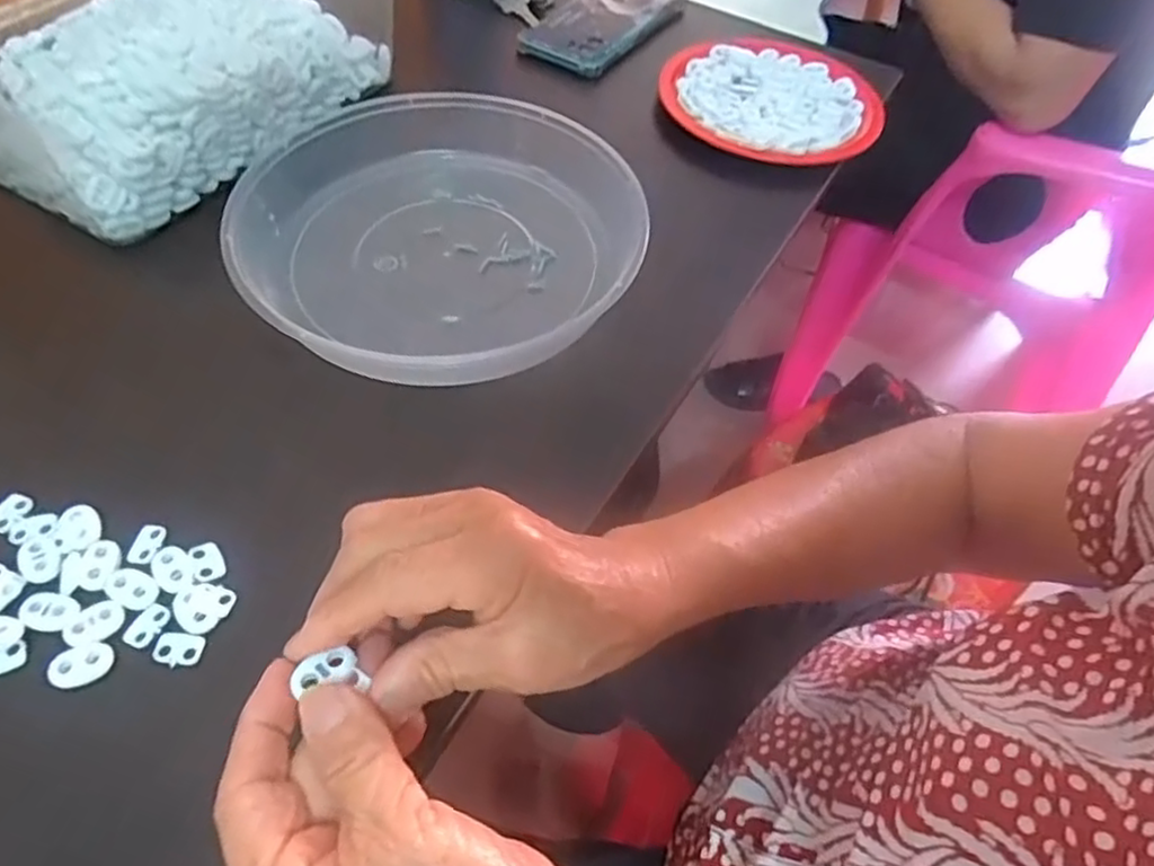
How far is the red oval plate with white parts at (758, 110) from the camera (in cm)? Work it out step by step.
Endpoints: (659, 74), (884, 126)
True size ~ 17.5 cm
Apparent size = sqrt((884 - 659)**2 + (126 - 74)**2) = 231 px
Focal length ~ 740 px
Distance from the camera = focal length * true size / apparent size = 740 * 17.5 / 231 = 56.1 cm
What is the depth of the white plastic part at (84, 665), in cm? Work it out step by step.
Endpoints: (46, 676), (114, 656)
True size ~ 2.9 cm
Apparent size = sqrt((114 - 46)**2 + (676 - 656)**2) = 71 px
Distance from the camera = focal length * true size / apparent size = 740 * 2.9 / 71 = 30.2 cm
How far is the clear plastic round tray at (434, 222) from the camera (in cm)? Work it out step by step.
Endpoints: (220, 238), (650, 238)
True size ~ 25.5 cm
Apparent size = 650 - 220 = 430 px
Distance from the camera = focal length * true size / apparent size = 740 * 25.5 / 430 = 43.9 cm
